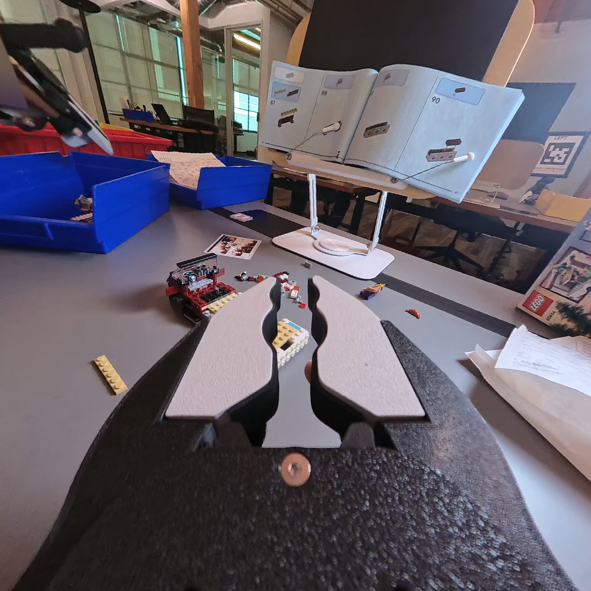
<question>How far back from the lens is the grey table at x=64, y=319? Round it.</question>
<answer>around 0.26 m</answer>
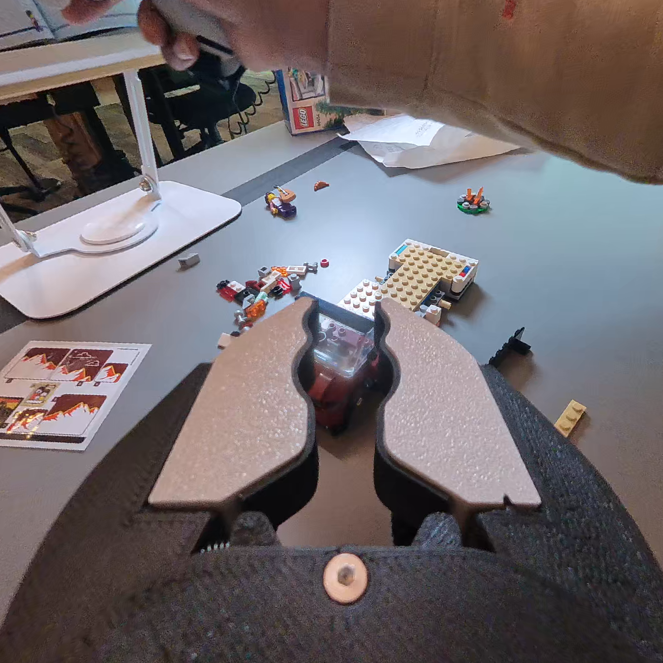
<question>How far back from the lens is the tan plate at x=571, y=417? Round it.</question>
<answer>around 0.20 m</answer>
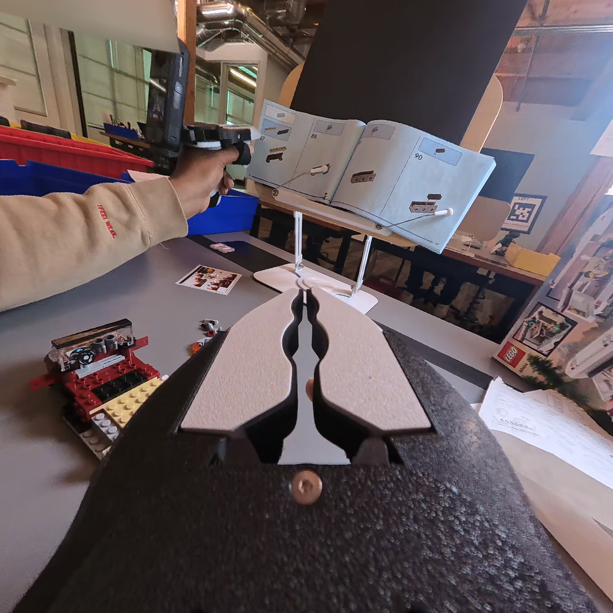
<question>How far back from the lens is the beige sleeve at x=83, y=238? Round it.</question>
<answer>around 0.28 m</answer>
